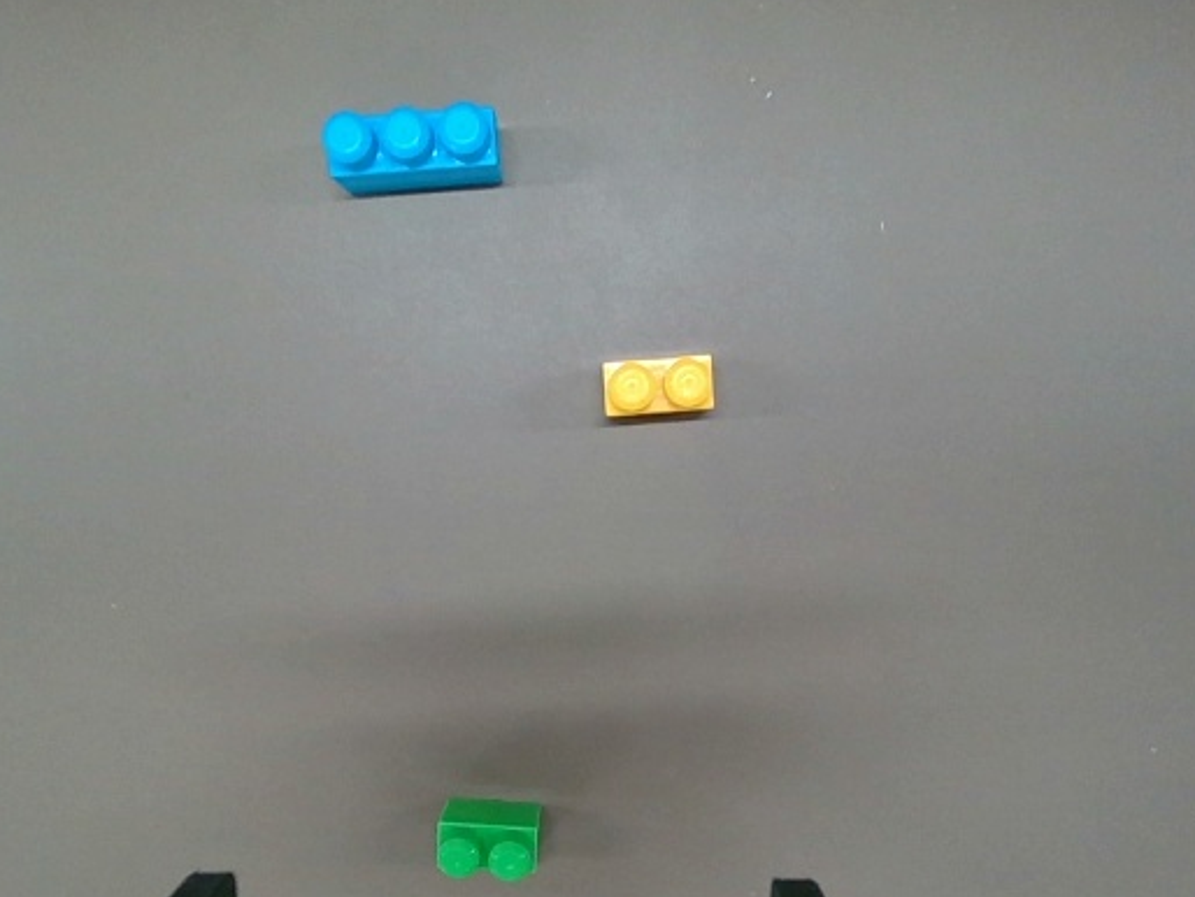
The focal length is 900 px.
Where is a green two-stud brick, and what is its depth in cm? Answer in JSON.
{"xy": [489, 837], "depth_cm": 57.0}
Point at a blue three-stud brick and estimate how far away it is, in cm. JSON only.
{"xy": [414, 147], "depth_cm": 49.0}
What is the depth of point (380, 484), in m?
0.568
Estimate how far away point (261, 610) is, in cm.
58.3
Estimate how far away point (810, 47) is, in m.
0.521
